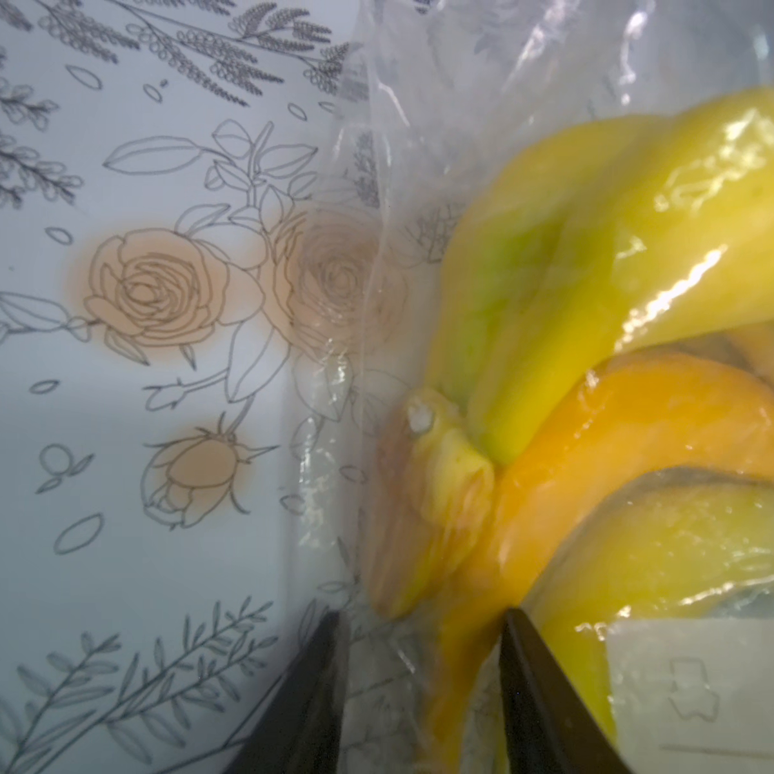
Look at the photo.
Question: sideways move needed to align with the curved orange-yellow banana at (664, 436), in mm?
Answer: Right: 50 mm.

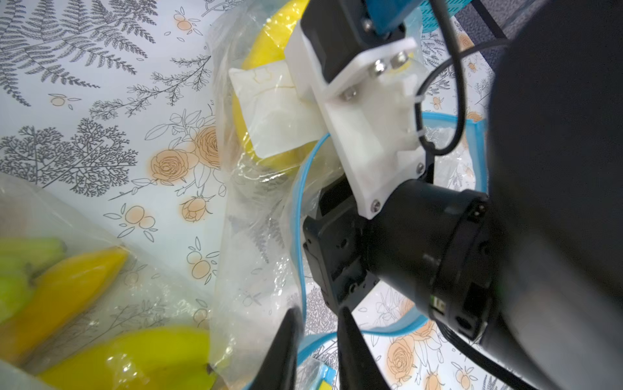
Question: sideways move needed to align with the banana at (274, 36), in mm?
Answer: Left: 27 mm.

